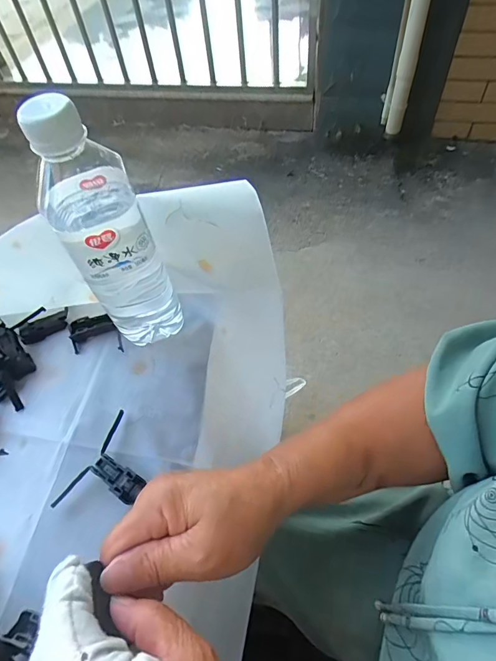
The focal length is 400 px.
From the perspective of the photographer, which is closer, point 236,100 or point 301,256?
point 301,256

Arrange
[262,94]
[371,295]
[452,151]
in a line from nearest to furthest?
1. [371,295]
2. [452,151]
3. [262,94]

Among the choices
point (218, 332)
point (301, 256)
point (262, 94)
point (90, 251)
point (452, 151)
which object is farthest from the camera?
point (262, 94)

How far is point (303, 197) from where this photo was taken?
134.0 centimetres

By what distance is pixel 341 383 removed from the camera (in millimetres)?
925

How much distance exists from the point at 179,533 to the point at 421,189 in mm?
1323

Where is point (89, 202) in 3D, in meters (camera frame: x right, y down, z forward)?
(-0.120, -0.097, 0.307)

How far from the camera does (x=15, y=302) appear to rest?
0.40m

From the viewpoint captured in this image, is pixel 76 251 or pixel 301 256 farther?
pixel 301 256

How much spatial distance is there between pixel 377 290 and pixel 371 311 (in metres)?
0.07

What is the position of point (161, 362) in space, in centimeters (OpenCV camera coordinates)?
(-8.0, 3.0, 37.4)

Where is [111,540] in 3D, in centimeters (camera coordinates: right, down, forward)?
(-7.5, 11.6, 22.4)

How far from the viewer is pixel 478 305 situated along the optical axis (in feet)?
3.47

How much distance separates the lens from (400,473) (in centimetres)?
30.2

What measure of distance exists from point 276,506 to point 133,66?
5.708 ft

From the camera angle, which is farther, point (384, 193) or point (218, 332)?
point (384, 193)

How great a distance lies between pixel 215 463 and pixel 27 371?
0.657 feet

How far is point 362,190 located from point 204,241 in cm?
112.7

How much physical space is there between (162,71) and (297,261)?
1.03 metres

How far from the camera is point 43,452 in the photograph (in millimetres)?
337

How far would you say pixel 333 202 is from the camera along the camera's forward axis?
132.1 cm

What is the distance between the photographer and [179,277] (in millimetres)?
386

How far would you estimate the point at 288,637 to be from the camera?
423mm
